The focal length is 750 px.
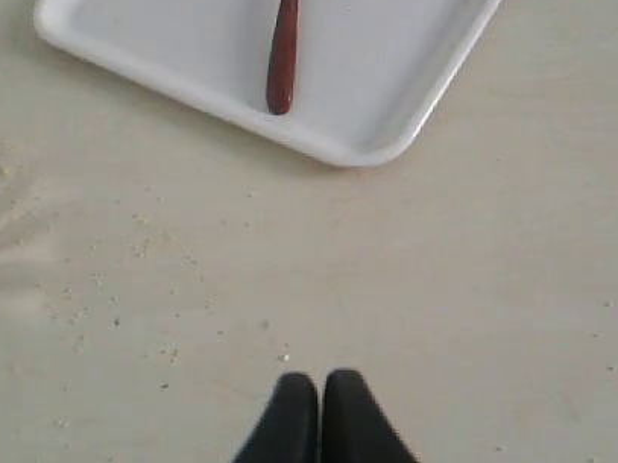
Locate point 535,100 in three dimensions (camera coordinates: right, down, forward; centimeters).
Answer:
(11.3, -6.5, 37.2)

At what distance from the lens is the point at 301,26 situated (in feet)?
1.397

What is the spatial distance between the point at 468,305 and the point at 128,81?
0.241 meters

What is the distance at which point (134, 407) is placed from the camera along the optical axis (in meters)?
0.353

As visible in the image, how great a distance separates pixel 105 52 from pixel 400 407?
0.270m

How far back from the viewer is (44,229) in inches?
16.11

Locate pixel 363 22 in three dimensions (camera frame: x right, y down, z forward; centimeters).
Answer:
(3.1, -11.7, 41.7)

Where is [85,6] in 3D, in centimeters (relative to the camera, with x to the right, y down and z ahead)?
(-14.0, -14.1, 47.4)

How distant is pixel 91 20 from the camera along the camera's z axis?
1.534 ft

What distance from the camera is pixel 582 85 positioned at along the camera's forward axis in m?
0.369

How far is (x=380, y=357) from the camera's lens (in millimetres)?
335

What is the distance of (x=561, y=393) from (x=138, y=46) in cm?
30.5

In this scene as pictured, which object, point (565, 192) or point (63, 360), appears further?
point (63, 360)

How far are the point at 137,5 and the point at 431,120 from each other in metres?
0.205

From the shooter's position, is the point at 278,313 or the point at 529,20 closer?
the point at 278,313

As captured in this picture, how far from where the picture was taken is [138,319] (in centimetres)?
37.2

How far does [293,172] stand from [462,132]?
8.8cm

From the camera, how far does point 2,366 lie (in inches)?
14.92

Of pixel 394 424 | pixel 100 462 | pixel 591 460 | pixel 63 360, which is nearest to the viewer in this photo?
pixel 591 460

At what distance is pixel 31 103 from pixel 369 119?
208 mm

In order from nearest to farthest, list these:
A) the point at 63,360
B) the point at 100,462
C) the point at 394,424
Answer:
the point at 394,424 → the point at 100,462 → the point at 63,360

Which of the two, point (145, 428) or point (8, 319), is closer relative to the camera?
point (145, 428)

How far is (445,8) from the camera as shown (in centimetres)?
40.7
